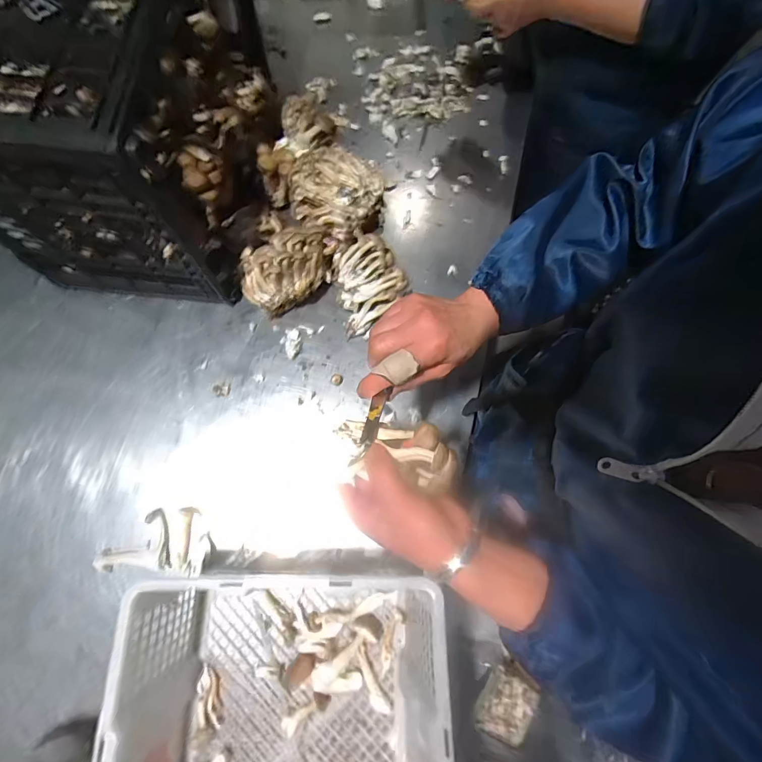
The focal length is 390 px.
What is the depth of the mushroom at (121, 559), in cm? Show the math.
Opposite edges: (93, 561), (157, 560)
Real size ≈ 9.5 cm
Apparent size = √((157 - 93)² + (561 - 560)²) = 64 px
Depth = focal length · real size / apparent size = 390 · 9.5 / 64 = 57.9 cm
